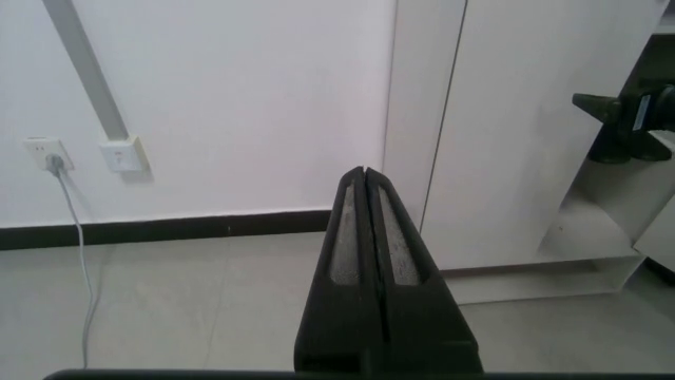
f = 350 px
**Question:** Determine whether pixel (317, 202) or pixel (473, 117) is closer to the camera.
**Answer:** pixel (473, 117)

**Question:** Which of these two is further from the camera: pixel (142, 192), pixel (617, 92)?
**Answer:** pixel (142, 192)

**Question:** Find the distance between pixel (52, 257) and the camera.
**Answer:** about 754 mm

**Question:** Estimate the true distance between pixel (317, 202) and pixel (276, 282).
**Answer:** about 196 mm

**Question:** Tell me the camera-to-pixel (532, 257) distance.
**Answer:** about 652 mm

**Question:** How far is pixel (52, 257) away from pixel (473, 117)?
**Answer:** about 895 mm

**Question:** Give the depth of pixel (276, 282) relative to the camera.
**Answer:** about 733 mm

